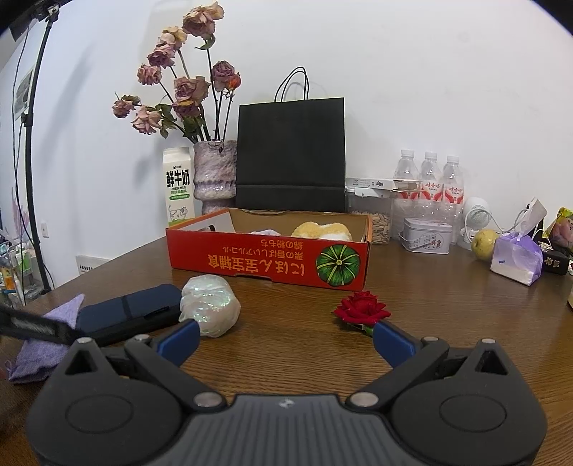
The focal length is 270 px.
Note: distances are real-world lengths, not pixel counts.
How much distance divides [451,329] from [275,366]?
7.96 inches

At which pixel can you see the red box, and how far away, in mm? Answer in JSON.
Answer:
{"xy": [269, 260], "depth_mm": 378}

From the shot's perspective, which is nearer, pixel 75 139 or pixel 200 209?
pixel 200 209

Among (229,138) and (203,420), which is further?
(229,138)

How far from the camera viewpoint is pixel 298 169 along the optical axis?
564 millimetres

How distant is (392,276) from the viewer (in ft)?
1.33

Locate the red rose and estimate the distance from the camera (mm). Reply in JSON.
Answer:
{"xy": [362, 307], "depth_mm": 254}

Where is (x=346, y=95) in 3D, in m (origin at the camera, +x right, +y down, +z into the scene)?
(0.152, -0.420, 0.581)

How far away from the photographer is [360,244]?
33.2 cm

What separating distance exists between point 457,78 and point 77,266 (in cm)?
169.9

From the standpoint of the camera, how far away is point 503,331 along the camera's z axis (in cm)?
23.5

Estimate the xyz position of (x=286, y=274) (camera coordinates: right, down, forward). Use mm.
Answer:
(-2, 22, 378)

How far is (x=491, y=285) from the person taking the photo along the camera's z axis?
353mm

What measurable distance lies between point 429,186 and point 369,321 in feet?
1.54

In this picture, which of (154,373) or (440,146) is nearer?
(154,373)

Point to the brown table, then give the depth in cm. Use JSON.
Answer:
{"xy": [430, 305], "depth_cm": 31.1}

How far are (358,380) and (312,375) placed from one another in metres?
0.04

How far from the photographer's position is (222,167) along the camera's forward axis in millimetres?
603

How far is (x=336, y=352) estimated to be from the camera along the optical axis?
236 millimetres

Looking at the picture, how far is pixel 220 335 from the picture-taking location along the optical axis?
25.9 centimetres
